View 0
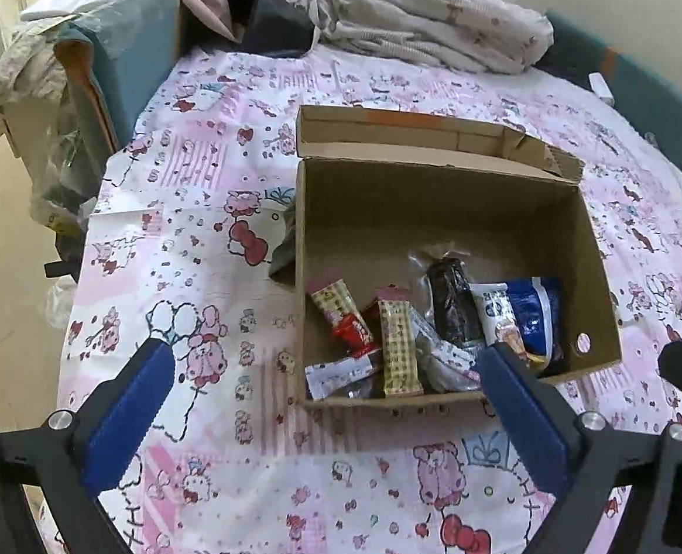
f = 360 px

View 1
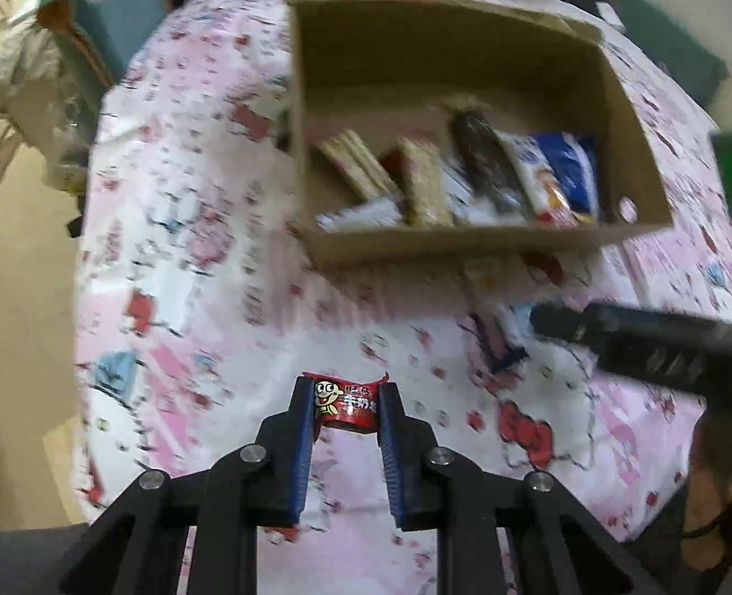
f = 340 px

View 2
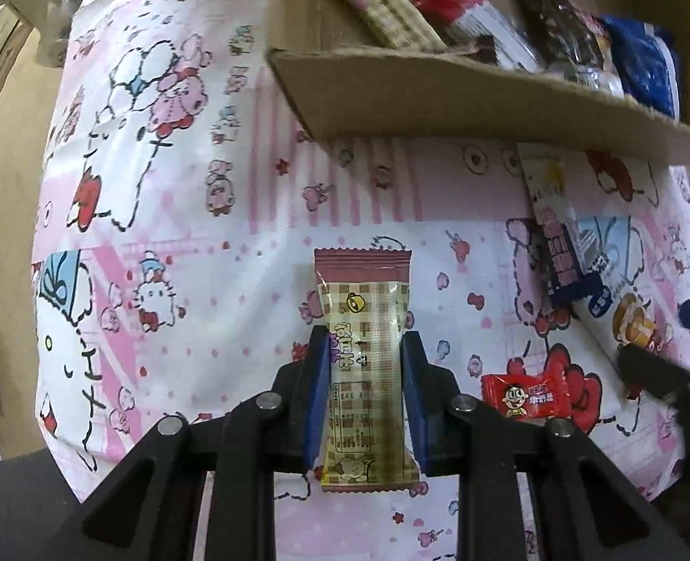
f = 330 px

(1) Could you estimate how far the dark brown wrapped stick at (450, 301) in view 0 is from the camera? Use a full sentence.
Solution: The dark brown wrapped stick at (450, 301) in view 0 is at a depth of 13.2 inches.
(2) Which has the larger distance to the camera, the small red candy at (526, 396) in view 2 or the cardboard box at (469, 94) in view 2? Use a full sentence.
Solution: For the small red candy at (526, 396) in view 2 versus the cardboard box at (469, 94) in view 2, the deeper object is the small red candy.
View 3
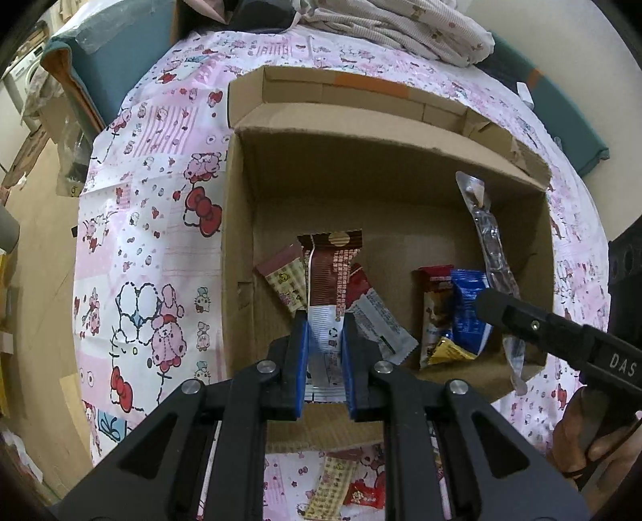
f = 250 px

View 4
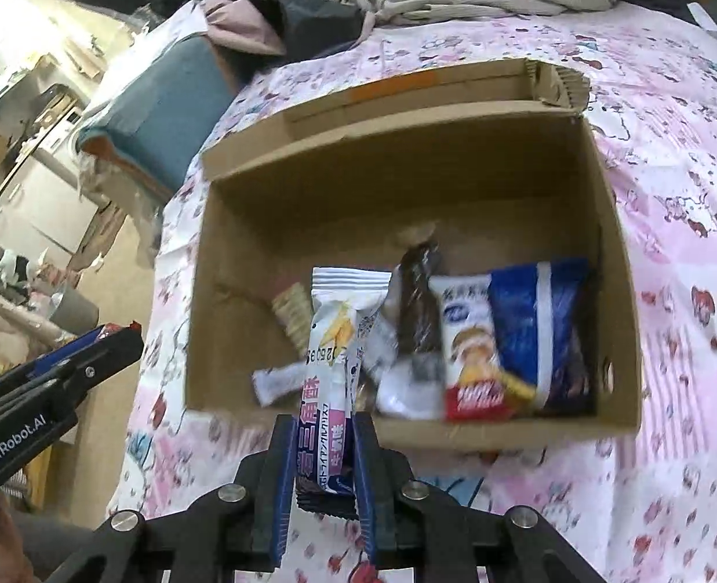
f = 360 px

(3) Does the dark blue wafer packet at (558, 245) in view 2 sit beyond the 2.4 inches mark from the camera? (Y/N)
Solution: Y
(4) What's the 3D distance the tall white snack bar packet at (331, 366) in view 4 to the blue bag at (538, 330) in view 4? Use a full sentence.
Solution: A straight line from the tall white snack bar packet at (331, 366) in view 4 to the blue bag at (538, 330) in view 4 would be 5.9 inches long.
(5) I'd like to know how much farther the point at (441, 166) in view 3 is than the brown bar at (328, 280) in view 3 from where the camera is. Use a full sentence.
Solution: The camera's distance to the point at (441, 166) in view 3 is greater than its distance to the brown bar at (328, 280) in view 3 by 1.7 inches.
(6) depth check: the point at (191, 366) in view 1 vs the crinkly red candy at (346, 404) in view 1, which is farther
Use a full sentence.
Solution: From the camera's viewpoint, the farther of the point at (191, 366) in view 1 and the crinkly red candy at (346, 404) in view 1 is the point at (191, 366) in view 1.
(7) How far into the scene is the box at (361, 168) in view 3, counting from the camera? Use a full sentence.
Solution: The camera is separated from the box at (361, 168) in view 3 by 6.6 inches.
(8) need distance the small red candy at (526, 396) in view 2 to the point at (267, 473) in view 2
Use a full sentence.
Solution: The 3D distance between the small red candy at (526, 396) in view 2 and the point at (267, 473) in view 2 comes to 4.7 inches.
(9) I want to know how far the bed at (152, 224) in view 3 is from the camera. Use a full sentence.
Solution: From the lens, the bed at (152, 224) in view 3 is about 8.9 inches away.
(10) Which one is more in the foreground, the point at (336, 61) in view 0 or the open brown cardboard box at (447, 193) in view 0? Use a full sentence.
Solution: Comparing the point at (336, 61) in view 0 and the open brown cardboard box at (447, 193) in view 0, the smaller distance from the camera belongs to the open brown cardboard box at (447, 193) in view 0.
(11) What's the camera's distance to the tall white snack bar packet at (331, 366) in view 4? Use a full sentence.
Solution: The tall white snack bar packet at (331, 366) in view 4 appears at a camera distance of 4.6 inches.
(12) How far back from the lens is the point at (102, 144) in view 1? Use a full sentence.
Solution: Measured from the camera, the point at (102, 144) in view 1 is 11.6 inches away.
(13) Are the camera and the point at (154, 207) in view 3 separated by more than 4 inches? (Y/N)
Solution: Y
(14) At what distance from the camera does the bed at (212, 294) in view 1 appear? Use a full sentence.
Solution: The bed at (212, 294) in view 1 is at a depth of 8.8 inches.
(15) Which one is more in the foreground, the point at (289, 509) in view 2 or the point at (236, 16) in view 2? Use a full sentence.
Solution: Comparing the point at (289, 509) in view 2 and the point at (236, 16) in view 2, the smaller distance from the camera belongs to the point at (289, 509) in view 2.
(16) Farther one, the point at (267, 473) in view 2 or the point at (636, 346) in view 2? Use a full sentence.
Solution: When the point at (267, 473) in view 2 and the point at (636, 346) in view 2 are compared by camera distance, the farther is the point at (636, 346) in view 2.
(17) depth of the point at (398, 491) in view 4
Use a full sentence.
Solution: The point at (398, 491) in view 4 lies at roughly 3.0 inches from the camera.
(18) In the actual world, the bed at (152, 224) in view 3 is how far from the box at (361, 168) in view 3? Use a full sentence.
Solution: The box at (361, 168) in view 3 lies at a distance from the bed at (152, 224) in view 3 of about 8.8 inches.
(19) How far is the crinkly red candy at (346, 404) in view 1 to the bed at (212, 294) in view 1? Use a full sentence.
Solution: A string stretched from the crinkly red candy at (346, 404) in view 1 to the bed at (212, 294) in view 1 would measure 6.1 inches.
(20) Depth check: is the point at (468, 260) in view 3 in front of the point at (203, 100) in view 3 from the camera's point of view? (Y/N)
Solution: Y
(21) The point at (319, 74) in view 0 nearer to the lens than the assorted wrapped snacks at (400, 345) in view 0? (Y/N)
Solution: N
